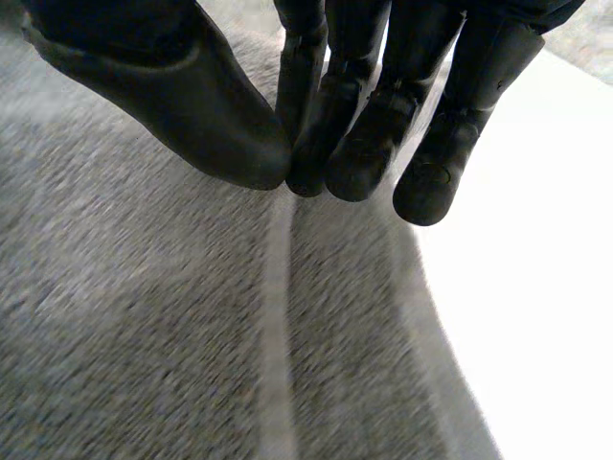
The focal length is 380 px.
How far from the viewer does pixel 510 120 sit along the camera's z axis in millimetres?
338

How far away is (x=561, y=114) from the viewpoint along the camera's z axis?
393 millimetres

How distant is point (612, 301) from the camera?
0.194 meters

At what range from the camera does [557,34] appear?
1.809ft

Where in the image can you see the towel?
(145,334)

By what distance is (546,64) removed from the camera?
1.709 ft

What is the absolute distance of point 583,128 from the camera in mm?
381

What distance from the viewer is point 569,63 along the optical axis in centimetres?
55.6

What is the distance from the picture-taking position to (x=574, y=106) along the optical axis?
0.427 metres
